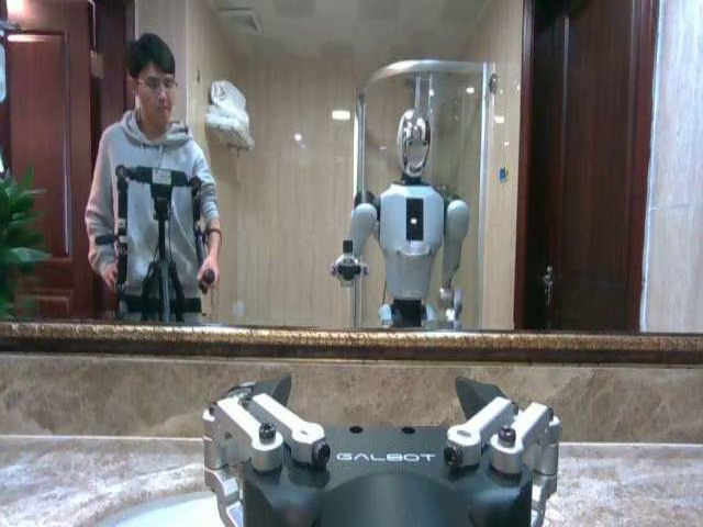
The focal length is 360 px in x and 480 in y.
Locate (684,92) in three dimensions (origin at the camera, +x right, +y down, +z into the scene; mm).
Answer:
(749, -299, 816)

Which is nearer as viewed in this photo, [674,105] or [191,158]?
[674,105]

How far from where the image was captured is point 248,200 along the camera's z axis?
109.23 inches

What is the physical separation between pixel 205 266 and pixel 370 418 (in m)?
0.994

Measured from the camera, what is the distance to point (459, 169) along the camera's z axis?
252.6 centimetres

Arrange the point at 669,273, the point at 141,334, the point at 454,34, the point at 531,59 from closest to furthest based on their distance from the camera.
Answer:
the point at 141,334 < the point at 669,273 < the point at 531,59 < the point at 454,34

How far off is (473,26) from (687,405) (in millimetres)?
2396

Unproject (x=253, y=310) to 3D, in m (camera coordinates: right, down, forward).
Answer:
(-0.808, 0.249, 2.762)

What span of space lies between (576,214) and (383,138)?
1.449 metres

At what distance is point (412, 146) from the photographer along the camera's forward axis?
120.5 centimetres

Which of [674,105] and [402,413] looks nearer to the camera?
[402,413]

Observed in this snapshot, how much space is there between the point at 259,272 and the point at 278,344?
219.8 centimetres

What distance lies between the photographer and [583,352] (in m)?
0.733

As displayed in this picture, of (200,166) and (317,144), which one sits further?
(317,144)

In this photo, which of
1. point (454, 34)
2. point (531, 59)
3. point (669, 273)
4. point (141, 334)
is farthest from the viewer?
point (454, 34)

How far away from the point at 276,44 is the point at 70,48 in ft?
4.358

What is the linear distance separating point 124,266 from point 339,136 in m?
1.798

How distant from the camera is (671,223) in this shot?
772mm

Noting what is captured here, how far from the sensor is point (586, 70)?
1544 mm

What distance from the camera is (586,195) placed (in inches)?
60.00

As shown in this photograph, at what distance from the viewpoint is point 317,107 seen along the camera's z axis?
280.3cm

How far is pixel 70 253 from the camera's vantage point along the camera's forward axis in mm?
1794

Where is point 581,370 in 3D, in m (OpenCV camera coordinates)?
(0.469, 0.162, 0.742)
